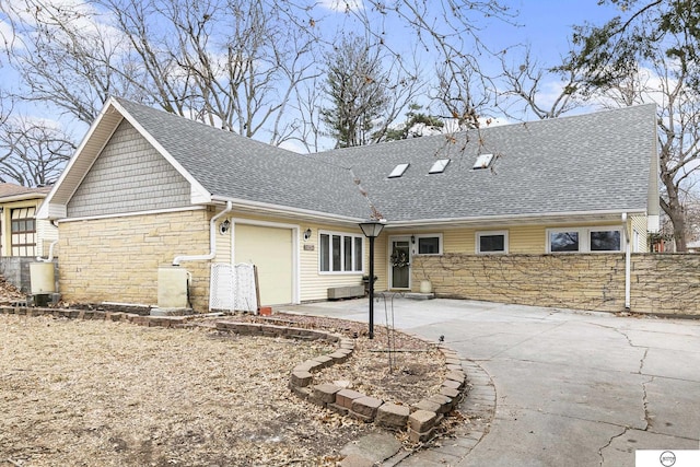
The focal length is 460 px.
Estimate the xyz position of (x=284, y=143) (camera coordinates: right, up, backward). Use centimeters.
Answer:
(-426, 587, -2988)

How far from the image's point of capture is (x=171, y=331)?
312 inches

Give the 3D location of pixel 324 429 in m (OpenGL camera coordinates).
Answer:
(-0.20, -1.55, -3.62)

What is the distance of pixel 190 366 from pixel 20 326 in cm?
548

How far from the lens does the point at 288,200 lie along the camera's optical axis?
40.4ft

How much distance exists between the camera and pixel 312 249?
43.7 ft

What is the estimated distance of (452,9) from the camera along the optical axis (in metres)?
4.28

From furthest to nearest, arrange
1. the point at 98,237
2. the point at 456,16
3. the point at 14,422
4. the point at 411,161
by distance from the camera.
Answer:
the point at 411,161
the point at 98,237
the point at 456,16
the point at 14,422

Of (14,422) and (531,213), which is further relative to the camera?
(531,213)

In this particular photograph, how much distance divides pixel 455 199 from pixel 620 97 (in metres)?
15.3

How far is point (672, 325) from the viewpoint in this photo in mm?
9672

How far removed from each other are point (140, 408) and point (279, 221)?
8.46m

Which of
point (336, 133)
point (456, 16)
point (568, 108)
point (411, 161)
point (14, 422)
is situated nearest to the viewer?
point (14, 422)

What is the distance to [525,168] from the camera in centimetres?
1534

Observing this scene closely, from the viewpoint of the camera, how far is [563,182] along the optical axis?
13.8m

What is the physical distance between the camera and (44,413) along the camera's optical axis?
3863 millimetres

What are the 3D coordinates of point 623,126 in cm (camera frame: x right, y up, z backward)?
(915, 358, -1523)

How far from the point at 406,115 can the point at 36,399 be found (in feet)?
85.2

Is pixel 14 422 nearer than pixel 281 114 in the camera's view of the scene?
Yes

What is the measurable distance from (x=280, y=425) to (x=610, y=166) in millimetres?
13383

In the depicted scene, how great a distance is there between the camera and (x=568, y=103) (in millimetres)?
25016

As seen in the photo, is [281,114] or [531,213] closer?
[531,213]

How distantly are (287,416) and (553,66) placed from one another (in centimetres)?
503
